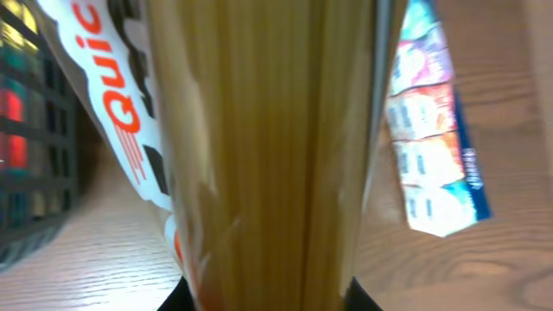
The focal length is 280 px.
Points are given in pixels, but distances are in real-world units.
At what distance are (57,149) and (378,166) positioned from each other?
0.332 m

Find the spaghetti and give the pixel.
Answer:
(269, 147)

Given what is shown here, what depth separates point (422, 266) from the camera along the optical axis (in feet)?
1.138

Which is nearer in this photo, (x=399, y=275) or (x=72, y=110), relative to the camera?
(x=72, y=110)

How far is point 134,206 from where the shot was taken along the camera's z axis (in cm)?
29.7

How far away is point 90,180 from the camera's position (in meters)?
0.291

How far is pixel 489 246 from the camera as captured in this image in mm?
365

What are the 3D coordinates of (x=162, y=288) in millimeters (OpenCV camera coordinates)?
(-119, 143, 295)

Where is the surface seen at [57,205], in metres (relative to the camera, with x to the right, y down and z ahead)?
(-0.180, 0.042, 0.231)

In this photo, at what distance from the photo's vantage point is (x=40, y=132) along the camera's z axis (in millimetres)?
208

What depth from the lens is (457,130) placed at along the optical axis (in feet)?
0.983

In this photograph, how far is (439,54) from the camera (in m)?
0.301

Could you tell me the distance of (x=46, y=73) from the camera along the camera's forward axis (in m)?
0.223

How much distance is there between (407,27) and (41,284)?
18.22 inches

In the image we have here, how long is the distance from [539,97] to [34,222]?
59.8 centimetres

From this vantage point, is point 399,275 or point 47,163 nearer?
point 47,163

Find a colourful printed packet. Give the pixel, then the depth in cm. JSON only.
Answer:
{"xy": [432, 155], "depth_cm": 29.5}

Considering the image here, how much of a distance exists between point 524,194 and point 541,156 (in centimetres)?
6.2

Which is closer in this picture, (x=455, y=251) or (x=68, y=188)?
(x=68, y=188)
